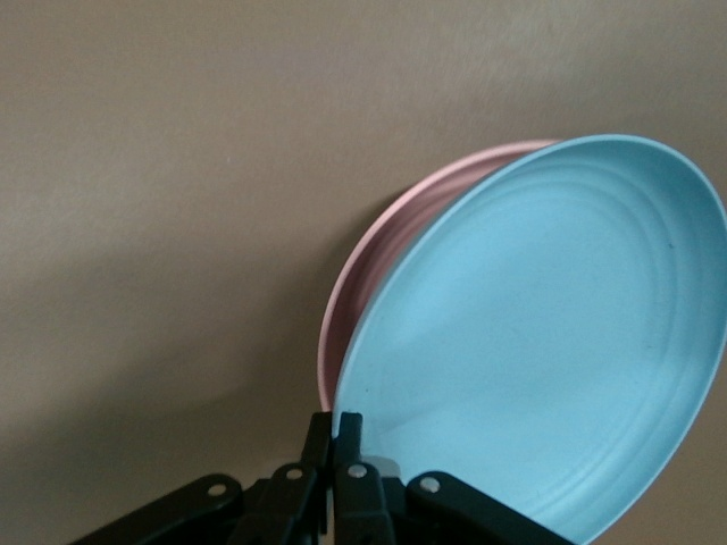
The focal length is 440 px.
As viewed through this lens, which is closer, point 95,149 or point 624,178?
point 624,178

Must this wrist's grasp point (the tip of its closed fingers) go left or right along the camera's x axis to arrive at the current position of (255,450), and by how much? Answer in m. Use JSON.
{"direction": "left", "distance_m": 0.052}

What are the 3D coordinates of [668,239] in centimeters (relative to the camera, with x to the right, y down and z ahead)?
(12.4, -1.5, 17.9)

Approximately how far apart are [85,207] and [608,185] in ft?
0.759

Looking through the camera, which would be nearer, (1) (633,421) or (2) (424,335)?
(2) (424,335)

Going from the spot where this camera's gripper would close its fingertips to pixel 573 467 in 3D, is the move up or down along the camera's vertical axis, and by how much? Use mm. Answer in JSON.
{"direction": "down", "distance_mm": 34}

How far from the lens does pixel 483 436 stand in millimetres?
188

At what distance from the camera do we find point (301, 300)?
230 millimetres

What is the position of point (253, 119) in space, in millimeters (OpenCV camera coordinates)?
(-54, -75, 212)

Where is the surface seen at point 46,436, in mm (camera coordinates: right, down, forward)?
(-174, 88, 237)

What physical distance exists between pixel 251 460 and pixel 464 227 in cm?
18.5

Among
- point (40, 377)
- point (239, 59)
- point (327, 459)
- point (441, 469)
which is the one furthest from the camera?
point (40, 377)

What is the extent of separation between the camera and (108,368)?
0.231 m

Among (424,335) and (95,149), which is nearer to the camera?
(424,335)

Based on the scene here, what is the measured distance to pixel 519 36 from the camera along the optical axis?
0.690ft

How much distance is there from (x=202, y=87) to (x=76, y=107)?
5.9 cm

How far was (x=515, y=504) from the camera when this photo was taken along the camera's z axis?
0.206 m

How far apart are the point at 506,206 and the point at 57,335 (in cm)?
22.7

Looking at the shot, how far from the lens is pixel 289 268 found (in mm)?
227

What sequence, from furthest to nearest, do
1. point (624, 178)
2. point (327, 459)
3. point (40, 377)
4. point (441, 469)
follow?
point (40, 377), point (441, 469), point (624, 178), point (327, 459)

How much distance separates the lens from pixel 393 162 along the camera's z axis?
0.721 feet

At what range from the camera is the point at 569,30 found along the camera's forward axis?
0.691 ft

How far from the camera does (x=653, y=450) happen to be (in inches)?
8.41

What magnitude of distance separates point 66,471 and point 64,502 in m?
0.020

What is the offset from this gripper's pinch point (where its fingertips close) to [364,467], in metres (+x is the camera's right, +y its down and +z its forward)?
(0.010, -0.008, -0.045)

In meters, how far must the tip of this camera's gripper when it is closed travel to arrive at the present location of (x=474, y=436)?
0.061

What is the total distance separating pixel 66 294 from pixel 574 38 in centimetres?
28.2
